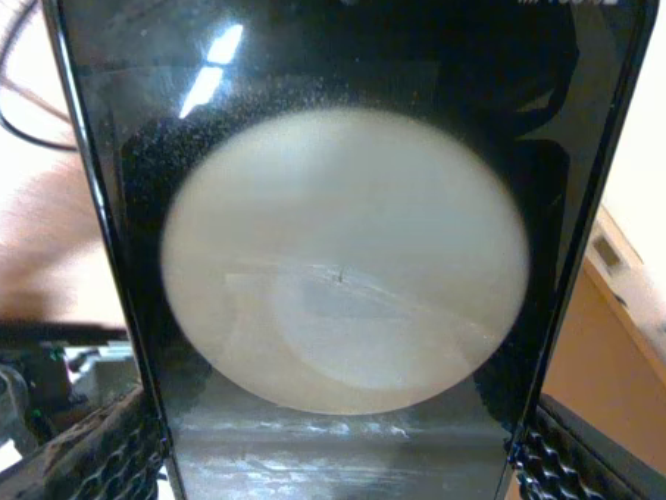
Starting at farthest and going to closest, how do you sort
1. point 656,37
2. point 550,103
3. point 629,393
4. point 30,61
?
point 629,393 > point 656,37 > point 30,61 > point 550,103

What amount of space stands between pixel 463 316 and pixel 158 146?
53mm

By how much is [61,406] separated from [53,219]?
279 mm

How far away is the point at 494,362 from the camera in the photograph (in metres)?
0.08

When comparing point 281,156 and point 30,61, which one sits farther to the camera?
point 30,61

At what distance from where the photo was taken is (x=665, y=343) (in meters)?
0.81

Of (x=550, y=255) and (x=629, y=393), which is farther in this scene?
(x=629, y=393)

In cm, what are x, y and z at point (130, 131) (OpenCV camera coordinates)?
(-2.7, -1.6, 6.4)

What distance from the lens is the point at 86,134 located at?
65mm

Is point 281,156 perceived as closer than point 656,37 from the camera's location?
Yes

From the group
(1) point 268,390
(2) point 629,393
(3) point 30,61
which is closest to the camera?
(1) point 268,390

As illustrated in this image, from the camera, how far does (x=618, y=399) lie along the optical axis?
0.84 m

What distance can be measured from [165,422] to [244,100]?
0.06 metres

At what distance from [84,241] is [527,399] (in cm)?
46.6

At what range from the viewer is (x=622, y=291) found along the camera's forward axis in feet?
2.79

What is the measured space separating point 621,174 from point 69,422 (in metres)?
0.76

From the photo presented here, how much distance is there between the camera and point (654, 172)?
0.55m

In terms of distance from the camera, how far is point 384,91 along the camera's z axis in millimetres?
62

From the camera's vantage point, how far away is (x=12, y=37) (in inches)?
10.08

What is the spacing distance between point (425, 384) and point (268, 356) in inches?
1.10

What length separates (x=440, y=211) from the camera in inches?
2.70

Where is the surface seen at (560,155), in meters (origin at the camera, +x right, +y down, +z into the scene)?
(0.032, -0.013, 0.065)

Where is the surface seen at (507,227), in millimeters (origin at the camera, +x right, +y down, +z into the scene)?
(26, -3, 69)
